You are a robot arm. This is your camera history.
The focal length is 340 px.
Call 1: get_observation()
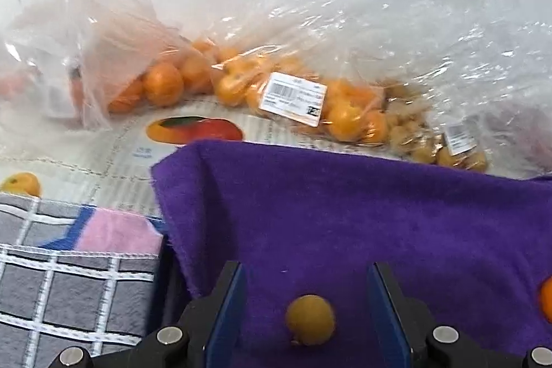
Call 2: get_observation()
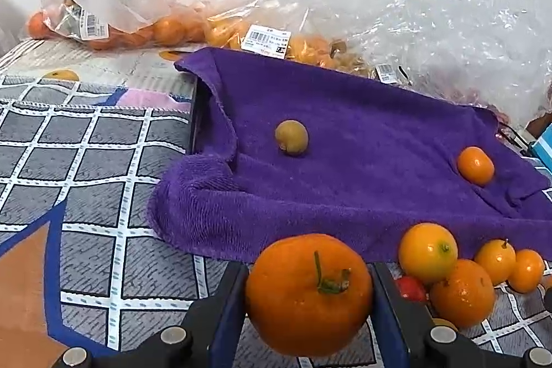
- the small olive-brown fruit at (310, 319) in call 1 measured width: 2.4 cm
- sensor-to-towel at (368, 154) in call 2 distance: 29.2 cm
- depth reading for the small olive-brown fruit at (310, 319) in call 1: 15.2 cm
